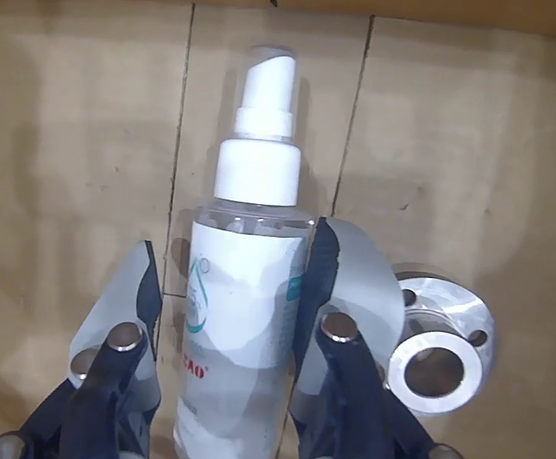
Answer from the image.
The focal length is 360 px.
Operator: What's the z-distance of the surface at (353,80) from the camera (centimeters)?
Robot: Approximately 12.6 cm.
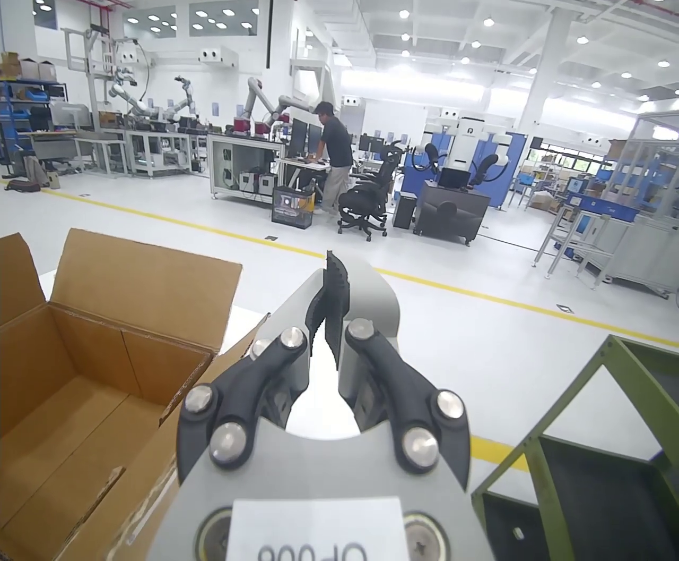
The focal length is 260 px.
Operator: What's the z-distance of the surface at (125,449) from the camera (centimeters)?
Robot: Approximately 34.5 cm.
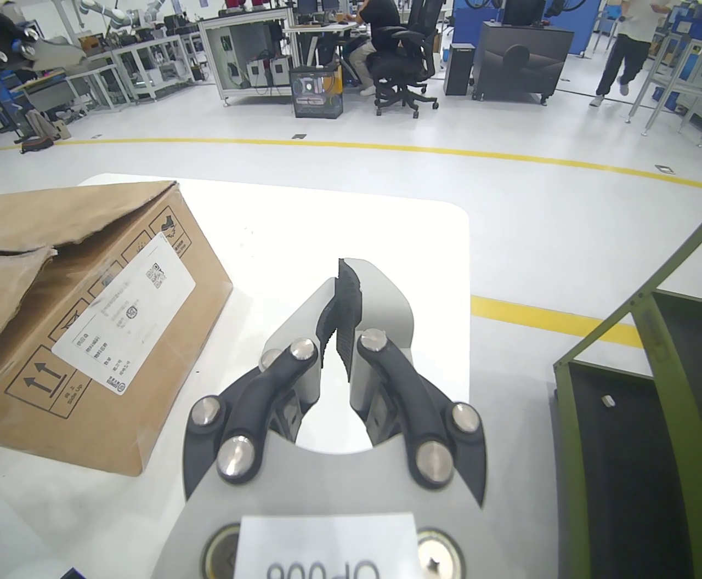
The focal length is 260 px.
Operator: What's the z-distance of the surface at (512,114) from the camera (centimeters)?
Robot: Approximately 242.7 cm.
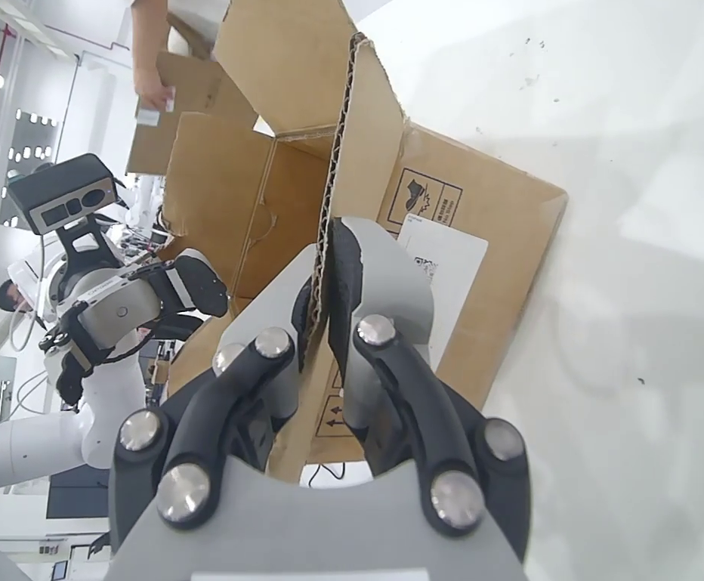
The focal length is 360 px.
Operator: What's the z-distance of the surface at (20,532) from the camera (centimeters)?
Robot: Approximately 497.2 cm.
